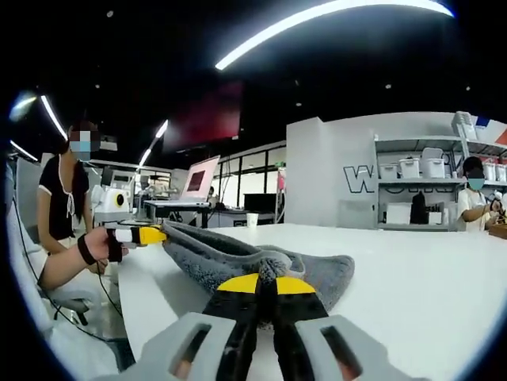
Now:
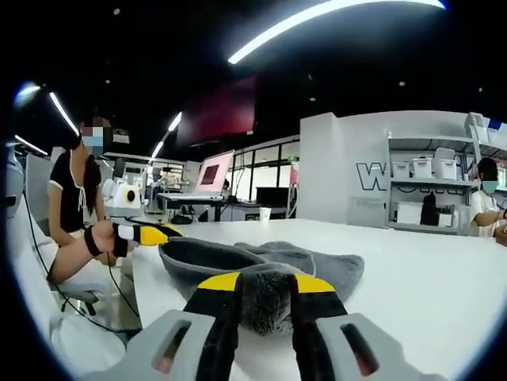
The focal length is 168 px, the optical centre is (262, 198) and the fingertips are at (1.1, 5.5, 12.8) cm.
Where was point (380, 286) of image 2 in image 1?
[373, 286]
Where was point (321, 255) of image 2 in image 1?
[310, 257]
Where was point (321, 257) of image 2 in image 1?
[310, 259]
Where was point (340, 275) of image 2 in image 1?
[329, 276]
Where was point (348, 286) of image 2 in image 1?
[339, 288]
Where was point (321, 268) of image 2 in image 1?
[310, 271]
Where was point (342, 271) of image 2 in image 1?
[332, 272]
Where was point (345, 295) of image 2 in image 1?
[335, 297]
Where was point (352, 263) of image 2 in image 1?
[342, 263]
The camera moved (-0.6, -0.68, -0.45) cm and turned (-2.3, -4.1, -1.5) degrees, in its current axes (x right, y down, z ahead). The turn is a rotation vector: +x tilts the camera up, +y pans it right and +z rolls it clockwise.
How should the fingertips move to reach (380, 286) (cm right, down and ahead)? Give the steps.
Same point in image 1: (373, 286)
Lens distortion: too large to triangulate
Depth by eye ≈ 21.1 cm
Right of the camera ≈ 21.0 cm
Down from the camera ≈ 15.7 cm
From the fingertips = (right, down, depth) - fingertips = (21.0, 15.7, 21.1) - (1.1, 5.5, 12.8) = (19.9, 10.2, 8.3) cm
Is that point where the fingertips would close? no
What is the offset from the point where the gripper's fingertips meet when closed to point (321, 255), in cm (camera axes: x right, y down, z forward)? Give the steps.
Same point in image 1: (310, 257)
Lens distortion: small
Corrected for the turn = (310, 257) rotated by (2.3, 4.1, 1.5) degrees = (321, 252)
Disparity in y = 252 - 255 = -3 px, too small to triangulate
Depth by eye ≈ 34.7 cm
Right of the camera ≈ 13.2 cm
Down from the camera ≈ 12.8 cm
From the fingertips = (right, down, depth) - fingertips = (13.2, 12.8, 34.7) - (1.1, 5.5, 12.8) = (12.1, 7.3, 21.9) cm
Is that point where the fingertips would close? no
